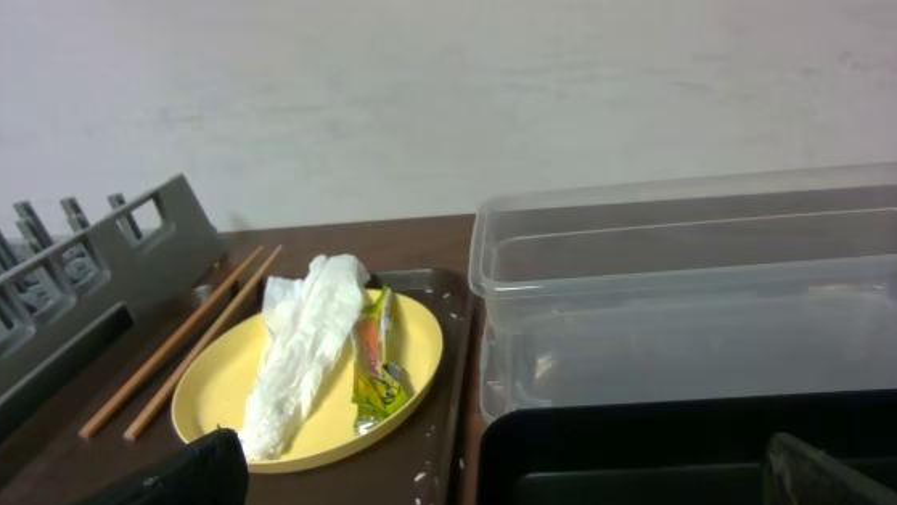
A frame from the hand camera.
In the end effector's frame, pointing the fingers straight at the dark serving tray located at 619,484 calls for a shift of 6.6 cm to the right and 14.1 cm down.
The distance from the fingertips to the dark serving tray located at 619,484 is 20.9 cm.
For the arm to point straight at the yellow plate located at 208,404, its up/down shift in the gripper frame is 15.1 cm down.
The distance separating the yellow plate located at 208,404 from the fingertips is 33.2 cm.
